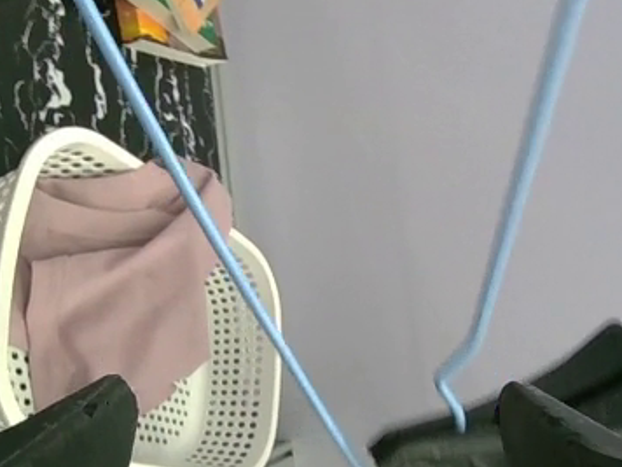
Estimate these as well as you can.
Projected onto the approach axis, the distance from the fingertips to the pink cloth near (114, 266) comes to 28.0 cm.
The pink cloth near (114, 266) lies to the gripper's left.
